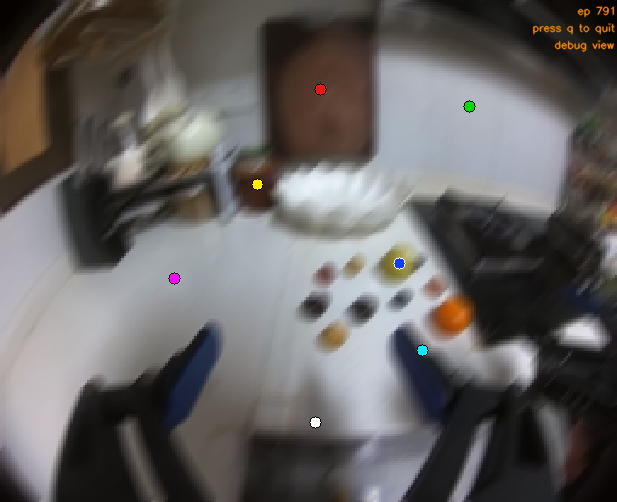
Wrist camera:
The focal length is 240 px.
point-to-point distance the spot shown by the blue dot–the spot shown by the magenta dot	358 mm.
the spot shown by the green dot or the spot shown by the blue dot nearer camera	The spot shown by the blue dot.
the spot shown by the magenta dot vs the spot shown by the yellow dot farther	The spot shown by the yellow dot.
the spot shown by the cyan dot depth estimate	81 mm.
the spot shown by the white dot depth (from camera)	181 mm.
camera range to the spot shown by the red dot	448 mm.
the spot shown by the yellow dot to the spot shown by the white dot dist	443 mm.
